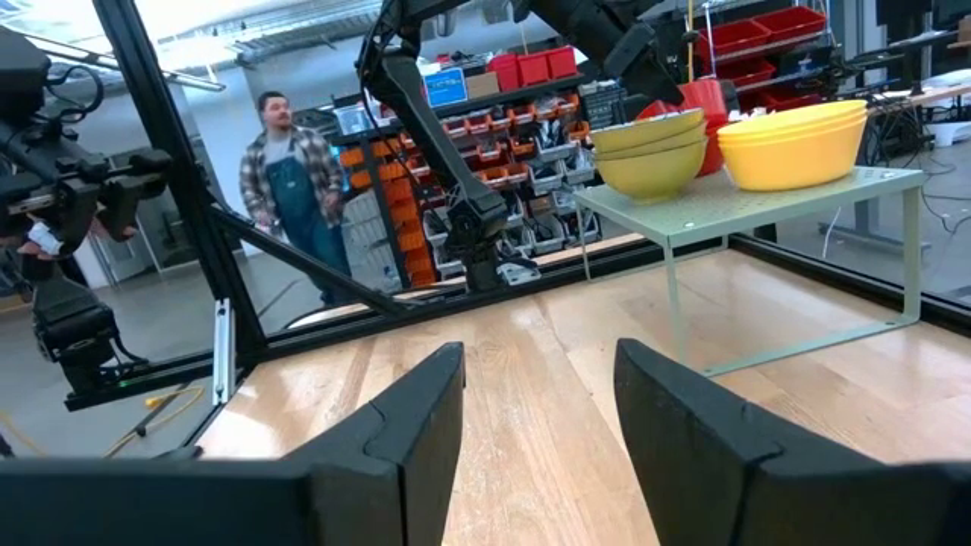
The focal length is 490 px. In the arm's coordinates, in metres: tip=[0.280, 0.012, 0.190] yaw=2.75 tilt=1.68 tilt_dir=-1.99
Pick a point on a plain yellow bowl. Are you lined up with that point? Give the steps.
Plain yellow bowl: pixel (645, 176)
Spot straight below the gripper: below the picture
Error right in the picture ≈ 0.147 m
Error up in the picture ≈ 0.395 m
Picture right, in the arm's axes = (cos(yaw), sin(yaw)) = (cos(2.75), sin(2.75)) = (-0.924, 0.382)
Picture up, in the arm's axes = (-sin(yaw), cos(yaw)) = (-0.382, -0.924)
Move = error right × picture right + error up × picture up = 0.147 × (-0.924, 0.382) + 0.395 × (-0.382, -0.924) = (-0.287, -0.309) m
Target = tip + move = (0.280, 0.012) + (-0.287, -0.309) = (-0.007, -0.297) m
Length of the move = √((-0.287)² + (-0.309)²) = 0.422 m
Lined up (within 0.02 m)? 0.422 ≥ 0.02, so no
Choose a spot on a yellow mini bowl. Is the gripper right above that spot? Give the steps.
Yellow mini bowl: pixel (797, 119)
Spot straight below the gripper: below the picture
Error right in the picture ≈ 0.257 m
Error up in the picture ≈ 0.323 m
Picture right, in the arm's axes = (cos(yaw), sin(yaw)) = (cos(2.75), sin(2.75)) = (-0.924, 0.382)
Picture up, in the arm's axes = (-sin(yaw), cos(yaw)) = (-0.382, -0.924)
Move = error right × picture right + error up × picture up = 0.257 × (-0.924, 0.382) + 0.323 × (-0.382, -0.924) = (-0.361, -0.200) m
Target = tip + move = (0.280, 0.012) + (-0.361, -0.200) = (-0.081, -0.188) m
Length of the move = √((-0.361)² + (-0.200)²) = 0.413 m
Lined up (within 0.02 m)? 0.413 ≥ 0.02, so no
